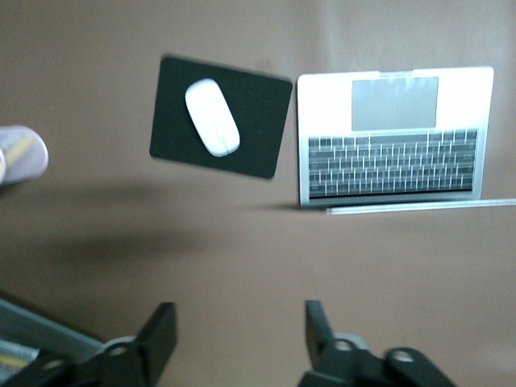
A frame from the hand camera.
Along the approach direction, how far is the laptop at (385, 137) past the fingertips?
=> About 34.2 cm.
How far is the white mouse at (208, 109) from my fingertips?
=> About 36.6 cm.
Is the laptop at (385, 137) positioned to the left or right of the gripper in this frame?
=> Right.
